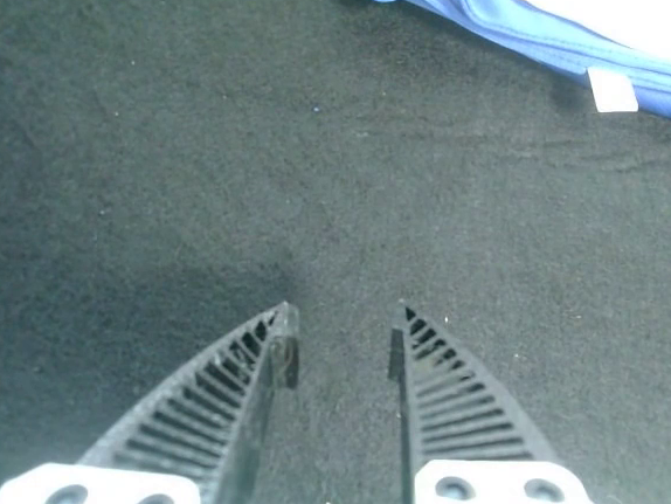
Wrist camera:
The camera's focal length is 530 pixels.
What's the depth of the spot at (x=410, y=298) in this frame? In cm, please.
17.8 cm

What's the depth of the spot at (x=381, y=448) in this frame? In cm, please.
16.2 cm

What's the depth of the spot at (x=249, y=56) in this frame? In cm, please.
19.5 cm

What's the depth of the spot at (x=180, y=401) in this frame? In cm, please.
9.5 cm

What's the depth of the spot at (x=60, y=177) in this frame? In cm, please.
16.8 cm

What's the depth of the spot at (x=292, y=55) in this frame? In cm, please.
19.9 cm

